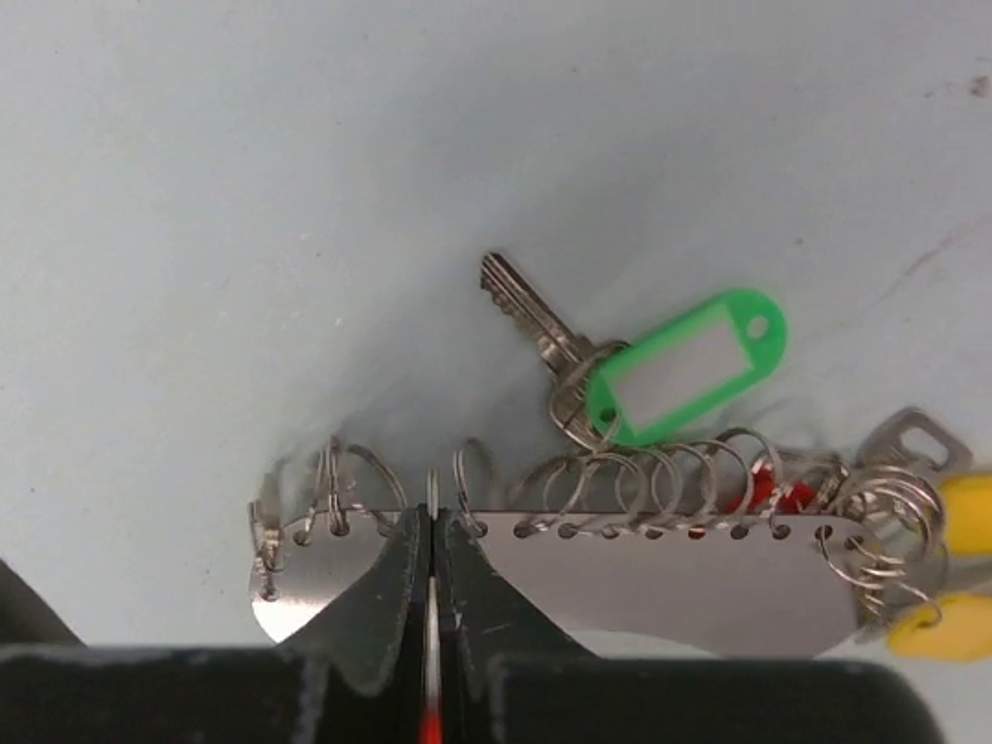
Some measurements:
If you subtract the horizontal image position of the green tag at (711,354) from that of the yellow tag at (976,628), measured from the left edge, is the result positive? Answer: yes
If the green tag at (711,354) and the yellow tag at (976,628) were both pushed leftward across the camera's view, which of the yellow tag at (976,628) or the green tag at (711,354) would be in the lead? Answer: the green tag
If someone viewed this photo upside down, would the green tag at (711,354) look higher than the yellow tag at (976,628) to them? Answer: no
